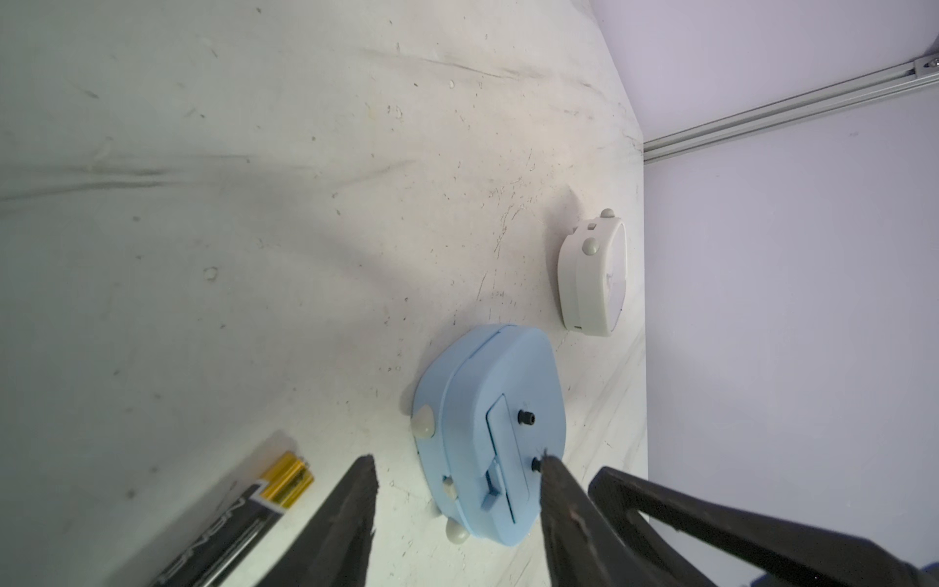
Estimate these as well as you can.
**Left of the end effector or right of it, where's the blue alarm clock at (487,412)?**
right

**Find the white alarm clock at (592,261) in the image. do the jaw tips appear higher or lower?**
Lower.

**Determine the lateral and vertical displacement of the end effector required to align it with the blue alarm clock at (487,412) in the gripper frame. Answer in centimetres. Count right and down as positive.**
1.2, 2.6

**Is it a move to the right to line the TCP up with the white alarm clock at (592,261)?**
Yep.

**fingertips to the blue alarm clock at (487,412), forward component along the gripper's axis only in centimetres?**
4.7

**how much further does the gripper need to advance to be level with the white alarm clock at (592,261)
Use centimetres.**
18.4

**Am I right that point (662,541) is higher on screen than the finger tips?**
Nope.

